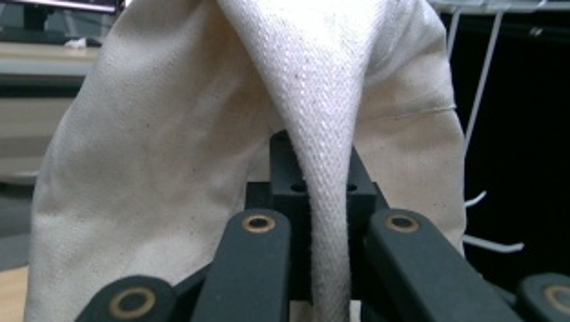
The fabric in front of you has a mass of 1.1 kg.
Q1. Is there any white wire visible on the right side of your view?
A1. Yes, there is.

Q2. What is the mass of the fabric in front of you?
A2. The fabric has a mass of 1.1 kg.

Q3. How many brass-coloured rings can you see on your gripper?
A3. Four rings

Q4. Which one's further back, the point @ (x=317, y=84) or the surface at (x=95, y=211)?
A4. The surface at (x=95, y=211)

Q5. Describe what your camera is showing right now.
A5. A black gripper is in front of a large piece of cream-coloured woven fabric, with a narrow fold or strap of it running down between the fingers and white wire bars at the right.

